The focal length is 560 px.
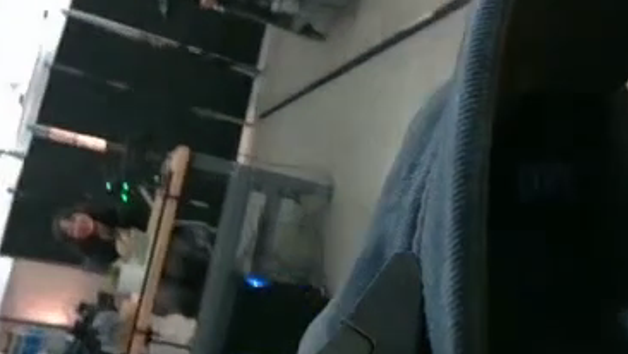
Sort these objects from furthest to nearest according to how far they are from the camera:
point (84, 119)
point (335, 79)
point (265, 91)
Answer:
point (265, 91), point (84, 119), point (335, 79)

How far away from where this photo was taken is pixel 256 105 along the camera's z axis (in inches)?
195.97

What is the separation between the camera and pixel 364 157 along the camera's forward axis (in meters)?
2.848

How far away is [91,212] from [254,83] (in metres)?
2.077

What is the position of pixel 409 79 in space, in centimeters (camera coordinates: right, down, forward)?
(45.2, -45.4, 258.3)

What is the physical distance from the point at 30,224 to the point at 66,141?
2.159 ft

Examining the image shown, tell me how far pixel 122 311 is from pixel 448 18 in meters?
2.094

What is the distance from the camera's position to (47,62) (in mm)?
4431

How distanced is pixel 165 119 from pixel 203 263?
6.469ft

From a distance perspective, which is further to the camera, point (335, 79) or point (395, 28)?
point (335, 79)

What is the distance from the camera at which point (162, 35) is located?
15.498 feet

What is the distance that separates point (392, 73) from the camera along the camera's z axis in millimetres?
2787

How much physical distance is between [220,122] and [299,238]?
1.970m

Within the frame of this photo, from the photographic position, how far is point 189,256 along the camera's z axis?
3.096 metres

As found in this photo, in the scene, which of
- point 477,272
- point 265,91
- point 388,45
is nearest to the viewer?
point 477,272

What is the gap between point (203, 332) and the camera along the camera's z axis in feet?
9.003

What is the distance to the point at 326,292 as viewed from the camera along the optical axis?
9.375ft

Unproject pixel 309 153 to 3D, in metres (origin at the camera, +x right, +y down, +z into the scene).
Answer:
(-0.015, -0.149, 3.633)

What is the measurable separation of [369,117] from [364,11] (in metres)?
0.853

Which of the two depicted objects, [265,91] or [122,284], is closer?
[122,284]

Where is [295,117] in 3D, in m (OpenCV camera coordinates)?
(-0.116, -0.429, 4.106)

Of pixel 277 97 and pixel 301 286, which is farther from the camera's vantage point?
pixel 277 97

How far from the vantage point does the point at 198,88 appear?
481.0 cm
